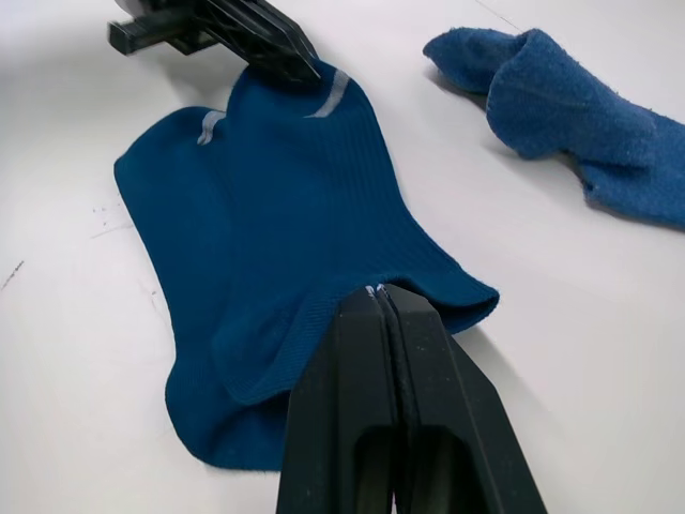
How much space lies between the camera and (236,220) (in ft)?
0.619

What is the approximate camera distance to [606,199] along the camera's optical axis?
7.84 inches

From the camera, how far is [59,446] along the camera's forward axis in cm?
14.6

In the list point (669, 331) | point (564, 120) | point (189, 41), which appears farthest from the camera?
point (189, 41)

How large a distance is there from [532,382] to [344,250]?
0.089 m

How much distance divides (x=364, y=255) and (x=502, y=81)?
10.4 centimetres

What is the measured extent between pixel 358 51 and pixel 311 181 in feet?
0.437

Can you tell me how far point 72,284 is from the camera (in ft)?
0.604

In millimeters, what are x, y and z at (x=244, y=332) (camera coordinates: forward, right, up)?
(147, -34, -26)

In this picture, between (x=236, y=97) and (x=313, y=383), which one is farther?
(x=236, y=97)

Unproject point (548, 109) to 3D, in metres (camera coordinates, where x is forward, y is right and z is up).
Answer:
(0.199, 0.100, 0.071)

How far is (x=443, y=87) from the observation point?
0.257 m

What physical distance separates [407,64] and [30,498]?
28.5 cm

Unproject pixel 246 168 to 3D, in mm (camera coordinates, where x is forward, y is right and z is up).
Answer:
(204, -46, 43)

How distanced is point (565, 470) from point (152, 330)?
0.161 m

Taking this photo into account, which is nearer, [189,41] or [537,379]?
[537,379]

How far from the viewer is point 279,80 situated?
0.789 ft

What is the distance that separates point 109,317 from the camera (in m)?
0.174

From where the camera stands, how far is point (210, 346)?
152 millimetres

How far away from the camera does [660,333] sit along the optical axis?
6.49 inches

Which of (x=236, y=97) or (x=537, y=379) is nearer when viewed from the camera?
(x=537, y=379)

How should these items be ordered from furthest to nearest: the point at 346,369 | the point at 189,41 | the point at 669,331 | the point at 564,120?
the point at 189,41, the point at 564,120, the point at 669,331, the point at 346,369

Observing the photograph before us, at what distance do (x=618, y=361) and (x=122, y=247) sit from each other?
21.6 centimetres
